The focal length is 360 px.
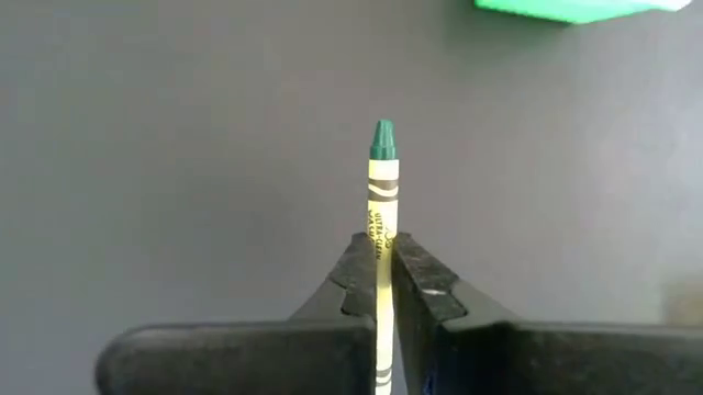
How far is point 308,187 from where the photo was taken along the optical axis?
20.1 cm

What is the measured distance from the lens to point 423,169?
0.727 ft

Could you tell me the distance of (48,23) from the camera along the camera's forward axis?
163 mm

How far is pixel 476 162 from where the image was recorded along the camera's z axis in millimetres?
233

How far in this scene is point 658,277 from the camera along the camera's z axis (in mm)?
286

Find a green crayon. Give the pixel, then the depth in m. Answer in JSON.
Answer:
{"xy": [382, 175], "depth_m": 0.108}

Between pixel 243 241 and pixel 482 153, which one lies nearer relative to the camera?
pixel 243 241

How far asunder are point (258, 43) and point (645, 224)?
314 mm

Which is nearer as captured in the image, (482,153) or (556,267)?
(482,153)

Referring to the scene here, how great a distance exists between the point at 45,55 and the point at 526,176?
278mm

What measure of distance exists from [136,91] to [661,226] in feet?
1.249

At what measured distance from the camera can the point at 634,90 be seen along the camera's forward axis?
10.72 inches

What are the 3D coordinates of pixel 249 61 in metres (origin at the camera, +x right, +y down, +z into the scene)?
(-0.054, -0.071, 0.190)

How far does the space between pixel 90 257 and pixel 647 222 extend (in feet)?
1.238

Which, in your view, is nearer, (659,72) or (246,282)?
(246,282)

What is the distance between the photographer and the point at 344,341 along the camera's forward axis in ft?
0.131

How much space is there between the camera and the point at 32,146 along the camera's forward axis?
0.535 feet

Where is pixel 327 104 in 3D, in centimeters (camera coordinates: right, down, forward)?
(-1.3, -5.2, 20.3)
